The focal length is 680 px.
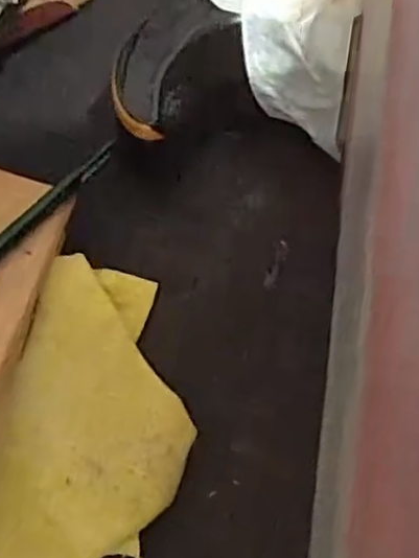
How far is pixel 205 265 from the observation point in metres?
0.316

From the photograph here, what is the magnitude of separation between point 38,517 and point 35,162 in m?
0.187

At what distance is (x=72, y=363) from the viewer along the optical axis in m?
0.264

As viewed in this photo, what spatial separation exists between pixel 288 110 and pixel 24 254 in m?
0.139

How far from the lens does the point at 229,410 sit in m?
0.285

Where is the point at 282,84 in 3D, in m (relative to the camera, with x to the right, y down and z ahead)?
(0.032, -0.086, 0.313)

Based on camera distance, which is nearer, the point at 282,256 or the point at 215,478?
the point at 215,478

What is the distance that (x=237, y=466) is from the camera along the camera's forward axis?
0.895ft

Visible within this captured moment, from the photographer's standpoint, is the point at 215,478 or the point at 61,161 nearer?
the point at 215,478

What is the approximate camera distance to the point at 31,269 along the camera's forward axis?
0.262 m

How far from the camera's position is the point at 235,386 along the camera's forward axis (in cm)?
29.0

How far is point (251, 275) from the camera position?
0.314 metres

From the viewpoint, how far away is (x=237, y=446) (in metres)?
0.277

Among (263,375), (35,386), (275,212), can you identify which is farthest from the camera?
(275,212)

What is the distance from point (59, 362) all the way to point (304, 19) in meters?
0.177

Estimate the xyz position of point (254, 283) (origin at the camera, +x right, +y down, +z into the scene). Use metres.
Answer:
(0.020, 0.003, 0.312)

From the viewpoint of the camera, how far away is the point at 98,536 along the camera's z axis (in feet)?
0.775

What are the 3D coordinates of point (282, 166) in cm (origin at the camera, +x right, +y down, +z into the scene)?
(3.4, -5.2, 32.7)

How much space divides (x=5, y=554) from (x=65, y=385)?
0.064 metres

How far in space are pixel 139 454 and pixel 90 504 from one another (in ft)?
0.084

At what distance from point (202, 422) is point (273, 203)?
0.109m

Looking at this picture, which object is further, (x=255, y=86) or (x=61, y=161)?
(x=61, y=161)

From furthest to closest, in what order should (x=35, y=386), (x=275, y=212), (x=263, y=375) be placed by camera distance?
(x=275, y=212), (x=263, y=375), (x=35, y=386)
